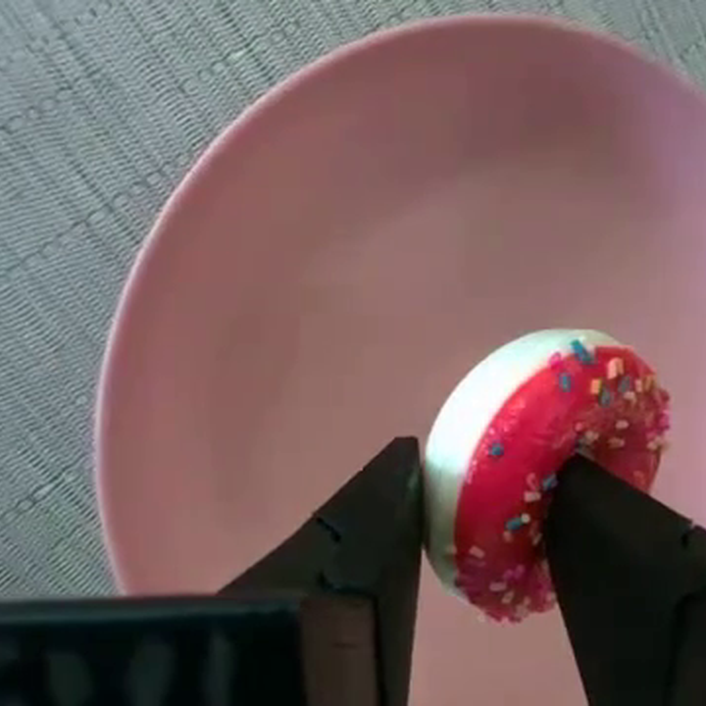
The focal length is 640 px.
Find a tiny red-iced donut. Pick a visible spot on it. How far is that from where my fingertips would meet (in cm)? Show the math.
Where the fingertips would meet: pixel (490, 471), depth ≈ 11.0 cm
Tiny red-iced donut: pixel (508, 455), depth ≈ 8.8 cm
Forward = object depth - fingertip depth = 8.8 - 11.0 = -2.2 cm
Right of the fingertips ≈ 0.1 cm
Down from the fingertips ≈ -0.6 cm
Straight-line distance = sqrt(forward^2 + right^2 + down^2) = sqrt((-2.2)^2 + 0.1^2 + (-0.6)^2) = 2.3 cm
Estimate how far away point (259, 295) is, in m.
0.162
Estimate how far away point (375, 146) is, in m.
0.164
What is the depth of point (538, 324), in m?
0.195
